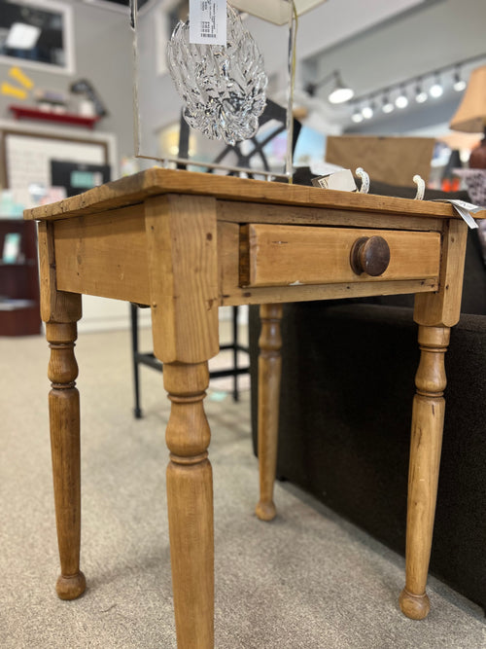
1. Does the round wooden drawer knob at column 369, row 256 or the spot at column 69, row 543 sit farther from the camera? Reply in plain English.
The spot at column 69, row 543 is further.
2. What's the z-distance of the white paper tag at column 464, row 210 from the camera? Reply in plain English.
Roughly 0.900 m.
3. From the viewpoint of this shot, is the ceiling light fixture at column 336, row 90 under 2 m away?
no
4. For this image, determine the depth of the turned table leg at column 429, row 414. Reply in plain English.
Close to 0.970 m.
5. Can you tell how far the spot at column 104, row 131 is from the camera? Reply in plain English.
Maybe 5.523 m.
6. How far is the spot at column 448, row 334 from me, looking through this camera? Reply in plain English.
It's 0.967 m away.
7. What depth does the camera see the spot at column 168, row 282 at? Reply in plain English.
Close to 0.700 m.
